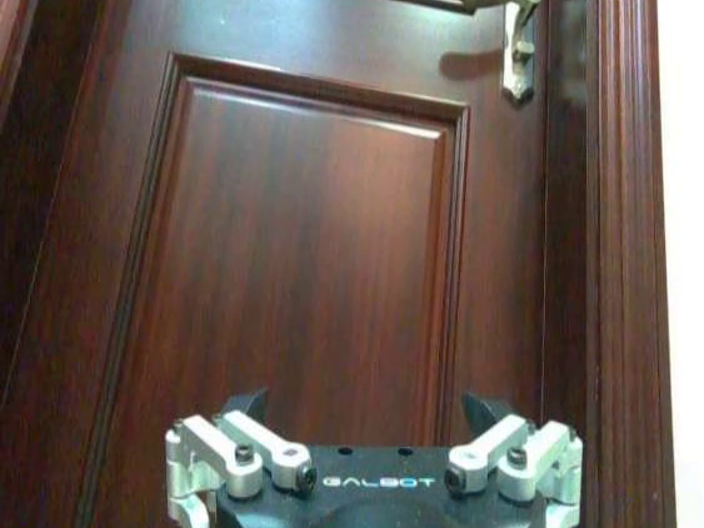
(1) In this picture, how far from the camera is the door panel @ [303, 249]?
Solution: 56.5 centimetres
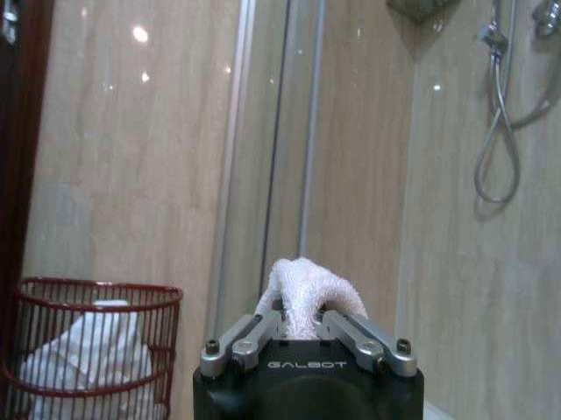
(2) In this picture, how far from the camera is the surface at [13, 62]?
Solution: 84.1 centimetres
